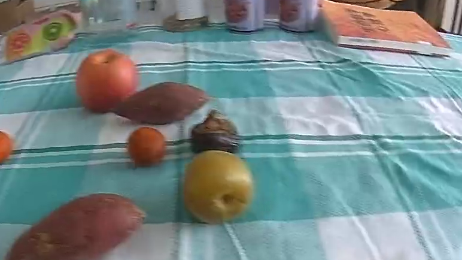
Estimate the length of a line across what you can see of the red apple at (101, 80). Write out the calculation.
True span ≈ 6.8 cm
Edges: (79, 99), (130, 58)
Span in the image = √((130 − 79)² + (99 − 58)²) = 65 px
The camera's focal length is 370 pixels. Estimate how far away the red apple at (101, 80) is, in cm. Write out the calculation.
Distance from the camera = focal length × true span / span in the image = 370 × 6.8 / 65 = 38.7 cm
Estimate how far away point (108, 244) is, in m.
0.220
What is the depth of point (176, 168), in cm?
30.3
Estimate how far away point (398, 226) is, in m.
0.239
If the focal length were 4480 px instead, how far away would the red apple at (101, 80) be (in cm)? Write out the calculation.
Distance from the camera = focal length × true span / span in the image = 4480 × 6.8 / 65 = 468.7 cm
